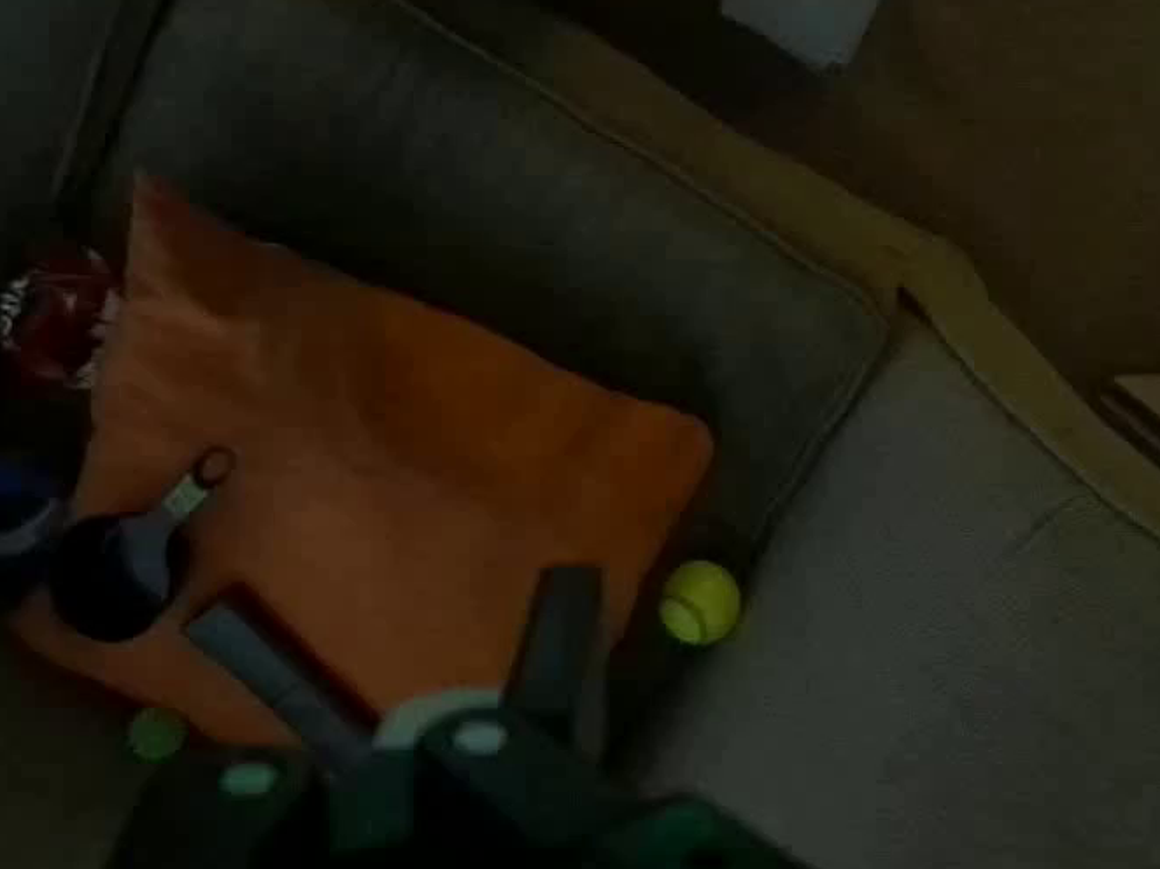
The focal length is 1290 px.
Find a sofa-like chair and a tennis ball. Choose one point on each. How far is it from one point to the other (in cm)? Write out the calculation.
Sofa-like chair: at (519, 172), depth ≈ 90.7 cm
Tennis ball: at (700, 601), depth ≈ 95.7 cm
Offset across the image ≈ 33.3 cm
Depth offset = 95.7 − 90.7 = 5.0 cm
Distance = √(offset across the image² + depth offset²) = √(33.3² + 5.0²) = 33.7 cm
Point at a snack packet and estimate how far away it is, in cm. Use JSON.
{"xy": [60, 316], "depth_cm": 88.2}
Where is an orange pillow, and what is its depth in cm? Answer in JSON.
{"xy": [363, 452], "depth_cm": 81.8}
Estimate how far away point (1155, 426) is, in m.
1.436
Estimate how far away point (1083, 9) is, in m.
1.465
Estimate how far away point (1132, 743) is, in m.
0.748
